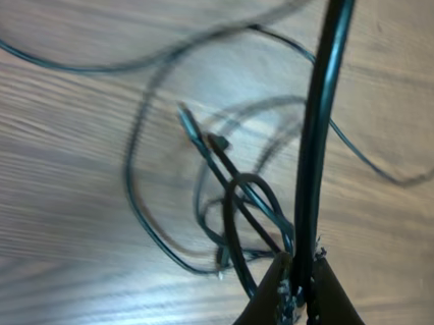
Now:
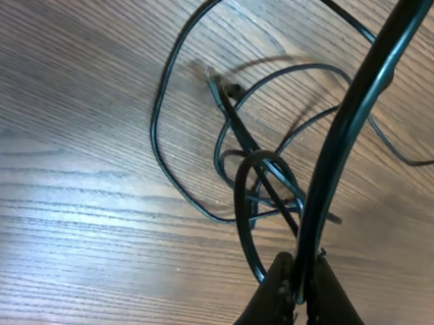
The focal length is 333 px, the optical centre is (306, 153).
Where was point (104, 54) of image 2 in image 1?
[87, 171]
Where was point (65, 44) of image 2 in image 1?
[54, 172]
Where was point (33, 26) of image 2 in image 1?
[27, 166]
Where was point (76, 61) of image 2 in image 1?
[66, 184]
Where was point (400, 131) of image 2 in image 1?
[379, 162]
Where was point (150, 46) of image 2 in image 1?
[122, 154]
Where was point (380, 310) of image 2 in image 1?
out of view
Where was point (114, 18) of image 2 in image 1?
[89, 141]
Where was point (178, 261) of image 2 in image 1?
out of view
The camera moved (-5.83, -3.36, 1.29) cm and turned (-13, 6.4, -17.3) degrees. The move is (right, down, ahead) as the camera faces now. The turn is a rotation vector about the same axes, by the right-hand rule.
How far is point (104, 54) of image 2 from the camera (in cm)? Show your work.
Match in image 1: (87, 171)
Lens distortion: small
Corrected for the turn = (87, 171) rotated by (13, -6.4, 17.3) degrees = (37, 13)
Shift in x = 37 - 104 = -67 px
Pixels from centre = 37 - 306 = -269 px
Depth = (focal length * move right - pixels from centre * move ahead) / shift = (333 * (-5.83) - (-269) * 1.29) / (-67) = (-1941.39 - (-347.01)) / (-67) = -1594.38 / (-67) = 23.8 cm
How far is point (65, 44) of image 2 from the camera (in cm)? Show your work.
Match in image 1: (54, 172)
Lens distortion: small
Corrected for the turn = (54, 172) rotated by (13, -6.4, 17.3) degrees = (-3, 1)
Shift in x = -3 - 65 = -68 px
Pixels from centre = -3 - 306 = -309 px
Depth = (focal length * move right - pixels from centre * move ahead) / shift = (333 * (-5.83) - (-309) * 1.29) / (-68) = (-1941.39 - (-398.61)) / (-68) = -1542.78 / (-68) = 22.7 cm
